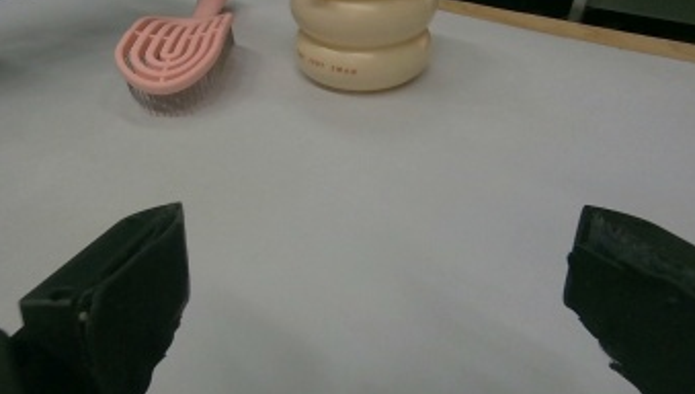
closer one (the spot at pixel (x=1, y=276), the spot at pixel (x=552, y=27)) = the spot at pixel (x=1, y=276)
the spot at pixel (x=126, y=3) distance to camera = 19 inches
depth at the spot at pixel (x=585, y=19) = 62 inches
the spot at pixel (x=179, y=113) vs the spot at pixel (x=534, y=310) farther = the spot at pixel (x=179, y=113)
the spot at pixel (x=162, y=70) depth from viewpoint = 11 inches
the spot at pixel (x=534, y=310) / the spot at pixel (x=1, y=276) distance = 9 inches
